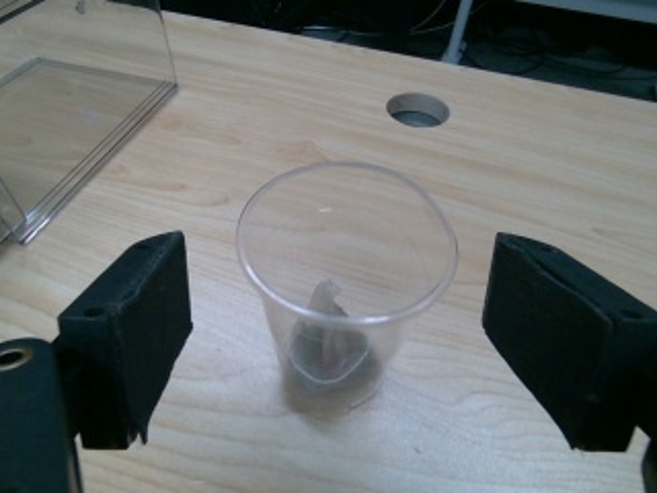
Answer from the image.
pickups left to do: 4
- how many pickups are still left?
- there are 4 pickups left.
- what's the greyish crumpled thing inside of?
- it's inside the clear plastic cup.
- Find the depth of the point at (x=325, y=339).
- 13.7 cm
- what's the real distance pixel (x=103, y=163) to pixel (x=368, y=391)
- 23.5 cm
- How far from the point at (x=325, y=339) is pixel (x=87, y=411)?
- 7.8 cm
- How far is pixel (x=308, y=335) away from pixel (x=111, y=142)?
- 24.5 cm
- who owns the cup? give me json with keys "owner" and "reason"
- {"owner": null, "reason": "can't tell who owns it from a photo"}
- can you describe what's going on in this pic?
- a clear cup with something greyish and crumpled at the bottom stands on a light wood-grain table, between two dark gripper fingers. there's a round hole in the tabletop behind it and part of a clear box-like thing at the upper left. some cables can be seen in the dark area at the back.
